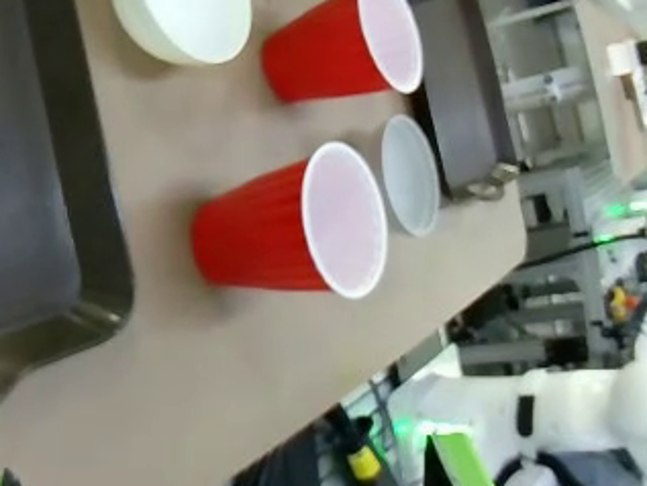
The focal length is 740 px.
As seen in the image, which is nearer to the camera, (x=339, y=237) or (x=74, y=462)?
(x=74, y=462)

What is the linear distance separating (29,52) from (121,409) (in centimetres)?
23.2

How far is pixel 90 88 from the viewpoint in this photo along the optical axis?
405 millimetres

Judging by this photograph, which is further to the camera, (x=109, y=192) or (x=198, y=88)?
(x=198, y=88)

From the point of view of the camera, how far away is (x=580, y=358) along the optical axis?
283.9 centimetres

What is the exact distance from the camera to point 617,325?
2647 millimetres

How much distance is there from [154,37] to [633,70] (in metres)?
2.716

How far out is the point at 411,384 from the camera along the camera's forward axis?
3.579 feet

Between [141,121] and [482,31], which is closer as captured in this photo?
[141,121]

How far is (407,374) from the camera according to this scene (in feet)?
3.573

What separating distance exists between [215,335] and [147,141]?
149 millimetres

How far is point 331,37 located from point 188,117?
128 mm

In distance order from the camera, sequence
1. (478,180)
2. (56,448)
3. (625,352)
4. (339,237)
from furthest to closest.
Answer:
(625,352), (478,180), (339,237), (56,448)

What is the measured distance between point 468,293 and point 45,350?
644 mm

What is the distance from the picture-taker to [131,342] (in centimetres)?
46.1

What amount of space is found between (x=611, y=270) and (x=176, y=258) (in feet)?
8.143

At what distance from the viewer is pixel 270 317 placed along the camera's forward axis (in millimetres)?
588

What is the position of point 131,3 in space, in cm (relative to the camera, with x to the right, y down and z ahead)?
(-11.8, -15.2, 43.9)

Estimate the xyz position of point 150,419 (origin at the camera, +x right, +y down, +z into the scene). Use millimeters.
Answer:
(-111, 118, 470)

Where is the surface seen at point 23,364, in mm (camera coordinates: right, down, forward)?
(-153, 65, 358)

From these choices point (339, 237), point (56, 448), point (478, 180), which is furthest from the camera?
point (478, 180)

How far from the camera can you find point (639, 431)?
87.8cm

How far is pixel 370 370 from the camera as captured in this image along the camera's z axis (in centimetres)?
70.3
